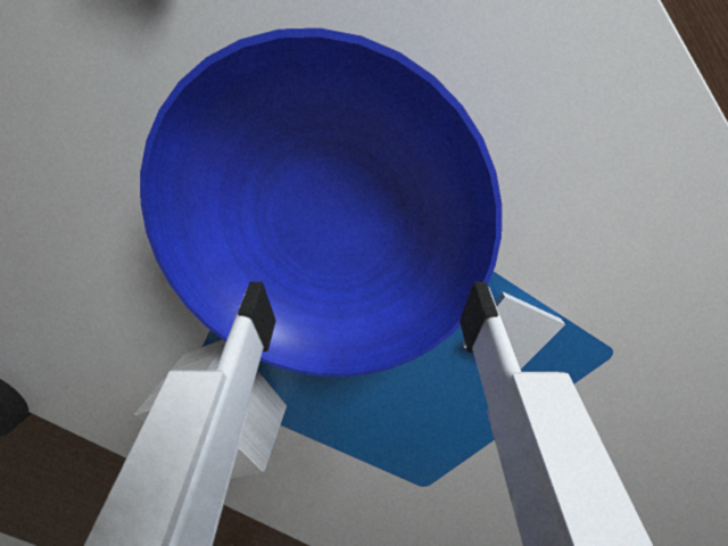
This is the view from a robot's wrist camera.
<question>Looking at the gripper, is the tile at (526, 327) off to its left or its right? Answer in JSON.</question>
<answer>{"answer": "right"}</answer>
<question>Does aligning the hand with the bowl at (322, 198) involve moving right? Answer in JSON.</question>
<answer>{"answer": false}</answer>
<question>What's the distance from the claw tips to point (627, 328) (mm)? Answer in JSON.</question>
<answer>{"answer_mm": 233}</answer>
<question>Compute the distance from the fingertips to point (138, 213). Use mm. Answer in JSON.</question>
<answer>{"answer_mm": 196}</answer>
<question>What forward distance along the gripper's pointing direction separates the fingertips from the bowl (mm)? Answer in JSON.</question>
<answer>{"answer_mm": 95}</answer>
